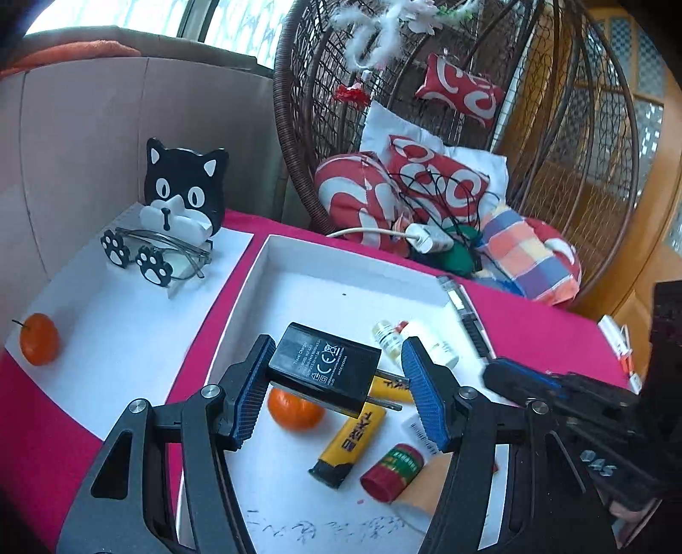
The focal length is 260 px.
For the spot at pixel column 295, row 415 and the spot at pixel column 468, row 321, which is farther from the camera?
the spot at pixel column 468, row 321
Is the separation between the spot at pixel column 382, row 339 and the camera under 10 cm? Write 1 for yes and 0 for no.
0
Any idea how far the spot at pixel column 358, row 101 is from the spot at pixel column 408, row 202?
31.0 cm
